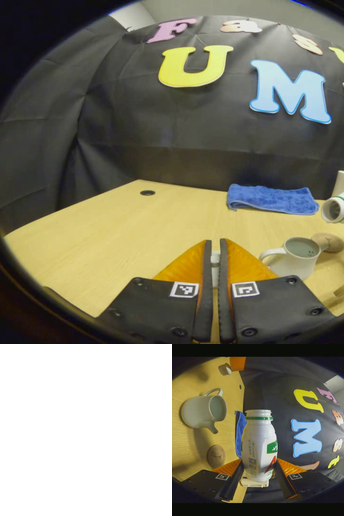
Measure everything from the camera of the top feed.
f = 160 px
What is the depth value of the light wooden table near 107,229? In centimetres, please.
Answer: 32
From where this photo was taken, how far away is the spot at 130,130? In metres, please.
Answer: 0.71
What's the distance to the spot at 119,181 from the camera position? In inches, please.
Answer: 32
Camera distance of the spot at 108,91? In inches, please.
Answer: 28
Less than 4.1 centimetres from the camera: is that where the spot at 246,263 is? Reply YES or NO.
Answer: NO
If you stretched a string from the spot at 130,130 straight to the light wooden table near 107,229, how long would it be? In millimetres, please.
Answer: 544
